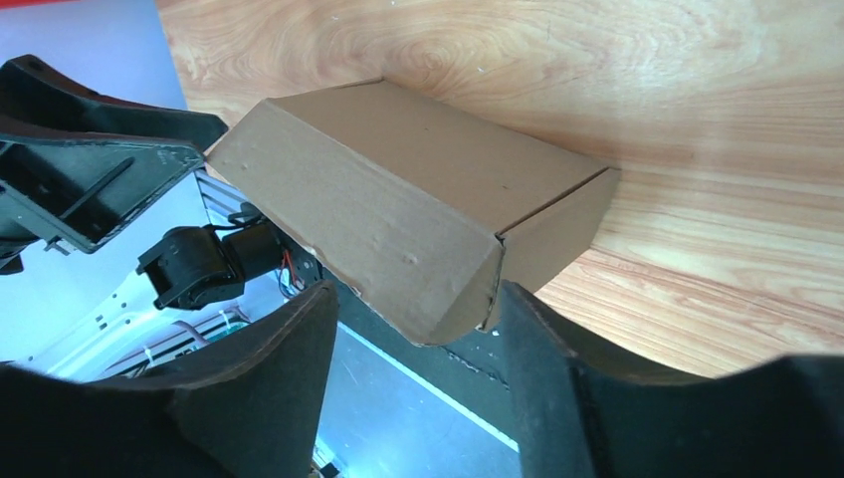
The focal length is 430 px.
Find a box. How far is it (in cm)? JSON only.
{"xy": [435, 204], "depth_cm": 17.3}
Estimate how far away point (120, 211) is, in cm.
24.4
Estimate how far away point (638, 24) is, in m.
0.179
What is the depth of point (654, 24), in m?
0.175
